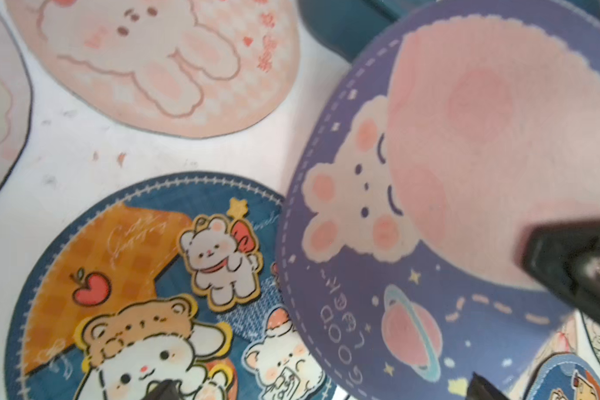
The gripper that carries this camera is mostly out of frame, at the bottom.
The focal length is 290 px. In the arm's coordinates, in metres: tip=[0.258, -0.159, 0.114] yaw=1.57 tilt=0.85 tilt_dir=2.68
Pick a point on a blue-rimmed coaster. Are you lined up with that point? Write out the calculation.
Blue-rimmed coaster: pixel (153, 317)
Going straight down, the gripper lands at: (247, 359)
Error right in the image ≈ -0.054 m
Error up in the image ≈ 0.023 m
Image right, in the arm's axes = (cos(yaw), sin(yaw)) = (cos(1.57), sin(1.57)) = (0.001, 1.000)
Image up, in the arm's axes = (-sin(yaw), cos(yaw)) = (-1.000, 0.001)
Move = error right · image right + error up · image up = -0.054 · (0.001, 1.000) + 0.023 · (-1.000, 0.001) = (-0.023, -0.054) m
New position = tip + move = (0.258, -0.159) + (-0.023, -0.054) = (0.235, -0.213) m
Length of the move = √((-0.023)² + (-0.054)²) = 0.059 m
Lined up (within 0.02 m)? 0.059 ≥ 0.02, so no
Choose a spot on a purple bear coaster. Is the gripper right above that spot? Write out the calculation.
Purple bear coaster: pixel (419, 246)
Going straight down, the gripper lands at: (247, 359)
Error right in the image ≈ 0.048 m
Error up in the image ≈ 0.051 m
Image right, in the arm's axes = (cos(yaw), sin(yaw)) = (cos(1.57), sin(1.57)) = (0.001, 1.000)
Image up, in the arm's axes = (-sin(yaw), cos(yaw)) = (-1.000, 0.001)
Move = error right · image right + error up · image up = 0.048 · (0.001, 1.000) + 0.051 · (-1.000, 0.001) = (-0.051, 0.048) m
New position = tip + move = (0.258, -0.159) + (-0.051, 0.048) = (0.207, -0.111) m
Length of the move = √((-0.051)² + 0.048²) = 0.070 m
Lined up (within 0.02 m)? 0.070 ≥ 0.02, so no
